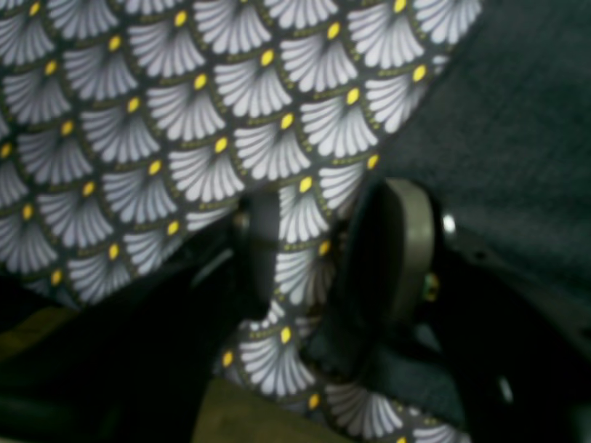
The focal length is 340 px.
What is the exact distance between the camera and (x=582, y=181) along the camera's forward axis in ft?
0.362

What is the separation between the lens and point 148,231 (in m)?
0.143

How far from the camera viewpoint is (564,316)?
5.5 cm

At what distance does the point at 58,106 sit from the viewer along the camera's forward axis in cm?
14.7

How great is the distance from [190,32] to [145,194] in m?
0.068

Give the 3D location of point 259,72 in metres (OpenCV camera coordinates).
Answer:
(-0.014, -0.059, 0.137)

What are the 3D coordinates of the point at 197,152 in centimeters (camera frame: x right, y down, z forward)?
(-3.9, -2.8, 14.1)

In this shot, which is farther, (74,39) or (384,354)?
(74,39)

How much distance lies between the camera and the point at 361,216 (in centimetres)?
11.3

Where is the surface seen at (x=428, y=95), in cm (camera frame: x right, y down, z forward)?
(5.3, -5.0, 12.7)

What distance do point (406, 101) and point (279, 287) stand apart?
90 mm

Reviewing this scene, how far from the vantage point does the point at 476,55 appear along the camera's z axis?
0.125m

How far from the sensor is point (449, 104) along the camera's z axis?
0.126 metres

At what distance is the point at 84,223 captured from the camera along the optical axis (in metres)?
0.147

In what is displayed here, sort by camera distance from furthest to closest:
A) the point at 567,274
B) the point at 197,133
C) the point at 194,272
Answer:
the point at 197,133 > the point at 567,274 > the point at 194,272

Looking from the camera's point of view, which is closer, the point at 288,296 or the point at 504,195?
the point at 504,195

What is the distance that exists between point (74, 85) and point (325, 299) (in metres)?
0.134

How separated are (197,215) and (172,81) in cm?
5.5

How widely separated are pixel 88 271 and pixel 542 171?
0.182 metres

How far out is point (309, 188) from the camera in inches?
5.29

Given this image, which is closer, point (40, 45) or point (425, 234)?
point (425, 234)

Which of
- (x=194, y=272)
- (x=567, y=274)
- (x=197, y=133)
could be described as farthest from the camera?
(x=197, y=133)

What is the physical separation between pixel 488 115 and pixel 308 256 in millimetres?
90
